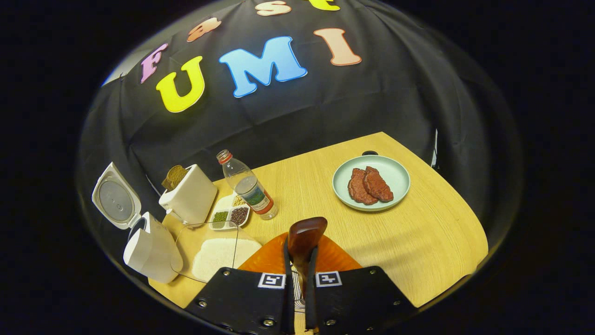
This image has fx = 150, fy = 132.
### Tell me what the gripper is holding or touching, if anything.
A dark brown, smooth, rounded object.

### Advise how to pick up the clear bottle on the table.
Grip its sides gently, keeping it upright.

### Can you measure the plastic bottle near (246, 185) to the pale green plate near (395, 174)?
37.1 centimetres

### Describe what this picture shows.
A fisheye view from a gripper shows a wooden table with a toaster, a bottle, a tray of small items and a plate of brown meat-like slices, with colourful letters on a black cloth behind.

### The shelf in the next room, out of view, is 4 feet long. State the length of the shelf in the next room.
4 feet

